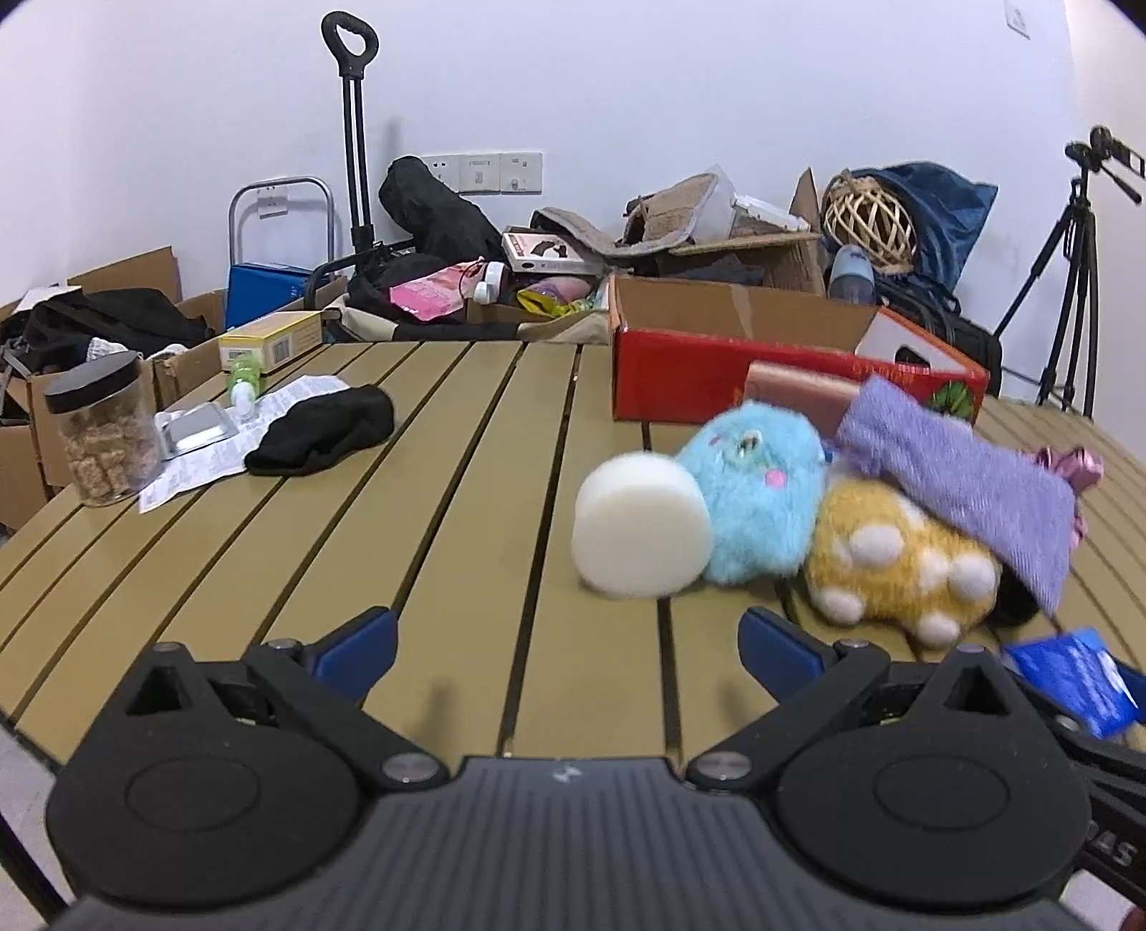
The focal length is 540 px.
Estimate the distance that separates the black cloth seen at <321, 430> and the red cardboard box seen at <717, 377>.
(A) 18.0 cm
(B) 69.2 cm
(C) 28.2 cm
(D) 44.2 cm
C
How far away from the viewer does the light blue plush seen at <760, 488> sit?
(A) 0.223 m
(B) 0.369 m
A
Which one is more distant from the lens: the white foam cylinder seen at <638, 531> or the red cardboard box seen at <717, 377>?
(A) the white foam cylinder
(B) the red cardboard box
B
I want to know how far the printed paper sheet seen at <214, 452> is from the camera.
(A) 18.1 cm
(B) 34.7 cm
B
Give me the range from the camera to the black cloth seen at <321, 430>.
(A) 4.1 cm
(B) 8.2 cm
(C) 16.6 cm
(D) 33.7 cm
D
